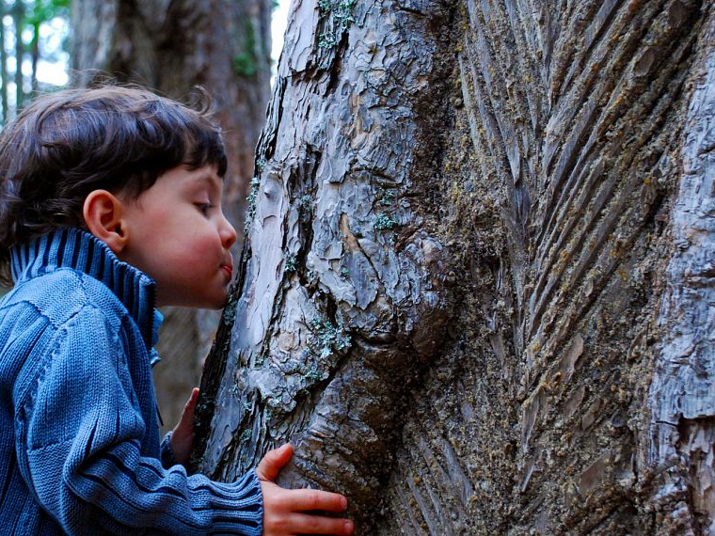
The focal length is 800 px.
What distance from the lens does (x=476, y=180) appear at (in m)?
1.65

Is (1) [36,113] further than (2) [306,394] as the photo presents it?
Yes

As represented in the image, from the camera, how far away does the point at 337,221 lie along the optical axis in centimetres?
168

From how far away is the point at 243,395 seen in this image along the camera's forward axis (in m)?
1.79

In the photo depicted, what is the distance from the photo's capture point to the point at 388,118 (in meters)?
1.68

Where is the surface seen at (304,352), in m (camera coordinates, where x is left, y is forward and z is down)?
(0.11, 1.68, 0.18)

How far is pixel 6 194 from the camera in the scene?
193 cm

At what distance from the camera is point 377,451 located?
5.52 feet

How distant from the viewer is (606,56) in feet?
4.80

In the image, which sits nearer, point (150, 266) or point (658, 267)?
point (658, 267)

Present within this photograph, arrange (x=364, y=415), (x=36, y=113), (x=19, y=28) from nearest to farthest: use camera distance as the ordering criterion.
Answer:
(x=364, y=415), (x=36, y=113), (x=19, y=28)

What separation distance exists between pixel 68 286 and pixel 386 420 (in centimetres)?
73

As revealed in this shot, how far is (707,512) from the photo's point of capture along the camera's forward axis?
132cm

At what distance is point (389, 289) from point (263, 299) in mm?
338

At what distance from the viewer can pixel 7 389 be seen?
160 cm

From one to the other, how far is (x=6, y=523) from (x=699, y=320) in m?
1.36

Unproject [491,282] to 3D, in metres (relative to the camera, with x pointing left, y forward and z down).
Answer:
(-0.27, 1.63, 0.03)

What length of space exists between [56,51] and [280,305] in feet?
41.9

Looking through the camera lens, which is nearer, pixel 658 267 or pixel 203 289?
pixel 658 267

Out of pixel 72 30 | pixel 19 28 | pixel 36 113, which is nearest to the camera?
pixel 36 113

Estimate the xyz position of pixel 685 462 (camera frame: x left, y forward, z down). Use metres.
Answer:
(-0.53, 1.34, 0.32)

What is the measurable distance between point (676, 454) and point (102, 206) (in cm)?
130

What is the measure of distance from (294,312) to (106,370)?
16.2 inches
